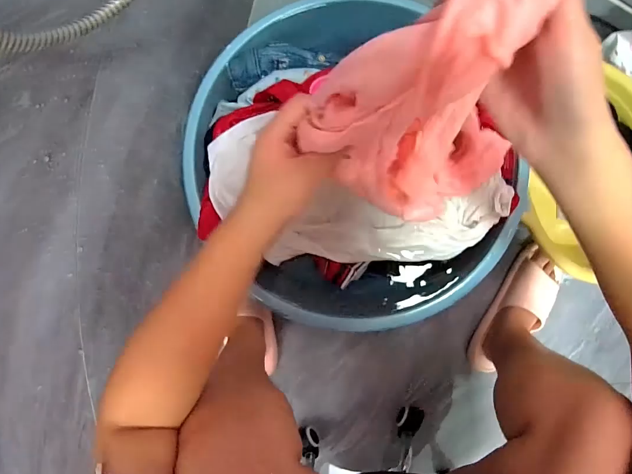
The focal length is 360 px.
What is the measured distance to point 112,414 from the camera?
246 millimetres

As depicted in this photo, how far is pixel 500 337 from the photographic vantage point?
1.786 feet

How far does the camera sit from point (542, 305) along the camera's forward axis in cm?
54.0

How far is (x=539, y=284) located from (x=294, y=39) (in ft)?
1.836

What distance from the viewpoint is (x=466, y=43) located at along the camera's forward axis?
0.393 feet

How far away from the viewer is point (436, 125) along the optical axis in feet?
0.698

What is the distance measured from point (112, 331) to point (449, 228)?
41.2 cm

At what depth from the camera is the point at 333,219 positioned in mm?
435

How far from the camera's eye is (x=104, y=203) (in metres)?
0.310

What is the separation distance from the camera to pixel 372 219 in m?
0.429

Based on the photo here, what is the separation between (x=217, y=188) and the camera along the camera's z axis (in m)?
0.437

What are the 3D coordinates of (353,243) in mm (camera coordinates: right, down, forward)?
(46, 9, 448)

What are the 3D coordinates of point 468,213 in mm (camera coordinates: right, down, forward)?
(188, -30, 418)

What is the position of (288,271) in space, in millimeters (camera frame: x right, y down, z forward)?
(-37, 45, 477)
